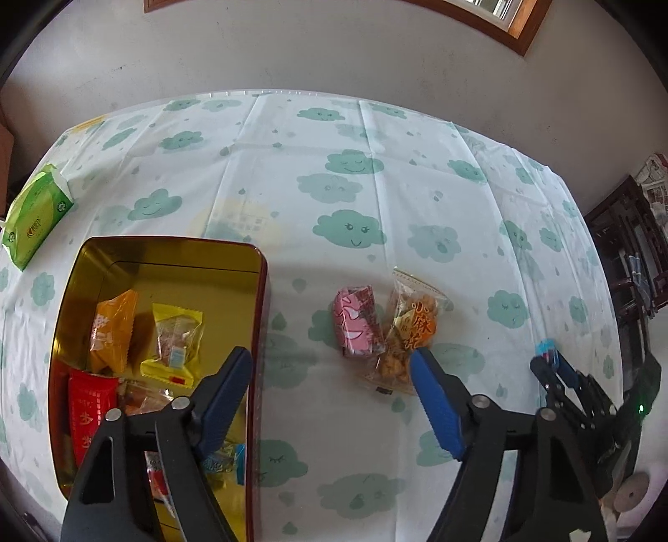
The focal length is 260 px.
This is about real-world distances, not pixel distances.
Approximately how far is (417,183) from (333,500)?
1.103ft

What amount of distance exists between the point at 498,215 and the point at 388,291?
218 mm

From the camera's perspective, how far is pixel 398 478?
6.19 inches

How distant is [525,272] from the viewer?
0.26 metres

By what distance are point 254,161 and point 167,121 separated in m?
0.21

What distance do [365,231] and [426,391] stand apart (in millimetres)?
178

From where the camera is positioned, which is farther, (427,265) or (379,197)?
(379,197)

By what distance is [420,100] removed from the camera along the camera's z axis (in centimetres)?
86.2

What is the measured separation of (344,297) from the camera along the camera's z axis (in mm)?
179

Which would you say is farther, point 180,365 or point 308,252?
point 308,252

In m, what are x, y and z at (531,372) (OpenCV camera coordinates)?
(0.219, 0.098, 0.208)

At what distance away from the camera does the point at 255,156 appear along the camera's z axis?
0.26 m

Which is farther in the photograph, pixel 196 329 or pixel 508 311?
pixel 508 311

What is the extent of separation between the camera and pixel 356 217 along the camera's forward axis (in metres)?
0.25

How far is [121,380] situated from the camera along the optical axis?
139mm

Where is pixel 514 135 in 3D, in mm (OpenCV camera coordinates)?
(953, -771, 922)

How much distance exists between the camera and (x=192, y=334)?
16.8 cm

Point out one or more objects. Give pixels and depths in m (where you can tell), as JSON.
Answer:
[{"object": "dark red tin", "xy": [261, 316], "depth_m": 0.154}, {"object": "green tissue pack", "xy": [35, 217]}, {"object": "pink packet", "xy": [358, 321], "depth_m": 0.172}, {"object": "orange packet", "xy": [112, 329]}]
